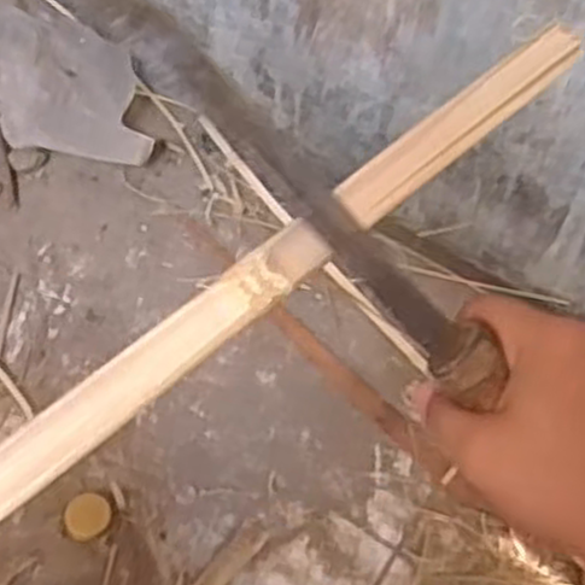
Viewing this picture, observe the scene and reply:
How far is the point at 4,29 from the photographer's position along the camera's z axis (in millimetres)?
992

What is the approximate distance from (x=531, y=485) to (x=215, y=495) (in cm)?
49.6

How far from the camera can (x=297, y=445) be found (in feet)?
2.82

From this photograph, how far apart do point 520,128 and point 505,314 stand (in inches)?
17.26

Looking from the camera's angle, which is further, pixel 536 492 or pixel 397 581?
pixel 397 581

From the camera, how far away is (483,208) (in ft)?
2.96

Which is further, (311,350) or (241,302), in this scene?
(311,350)

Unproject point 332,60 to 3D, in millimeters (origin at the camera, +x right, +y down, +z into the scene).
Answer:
(37, -217, 878)

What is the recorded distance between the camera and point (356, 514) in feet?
2.73

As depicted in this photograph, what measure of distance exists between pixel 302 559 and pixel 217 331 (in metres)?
0.48

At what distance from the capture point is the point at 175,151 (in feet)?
3.38

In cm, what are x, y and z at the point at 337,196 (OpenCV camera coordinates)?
(1.9, -4.1, 40.4)

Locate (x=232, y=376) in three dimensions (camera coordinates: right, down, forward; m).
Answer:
(-0.057, 0.080, 0.889)

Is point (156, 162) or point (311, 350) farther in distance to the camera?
point (156, 162)

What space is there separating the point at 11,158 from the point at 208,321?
2.246 ft

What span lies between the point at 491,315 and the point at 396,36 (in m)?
0.47

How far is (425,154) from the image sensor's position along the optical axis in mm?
416

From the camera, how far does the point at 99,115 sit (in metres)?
0.99

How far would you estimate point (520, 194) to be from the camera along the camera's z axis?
0.87 m

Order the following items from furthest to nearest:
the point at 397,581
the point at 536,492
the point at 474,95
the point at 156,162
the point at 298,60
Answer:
the point at 156,162 > the point at 298,60 > the point at 397,581 > the point at 474,95 > the point at 536,492

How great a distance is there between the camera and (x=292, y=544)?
0.81 metres

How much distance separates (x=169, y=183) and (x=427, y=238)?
28.0 centimetres

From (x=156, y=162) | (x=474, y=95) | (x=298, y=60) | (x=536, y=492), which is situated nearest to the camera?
(x=536, y=492)
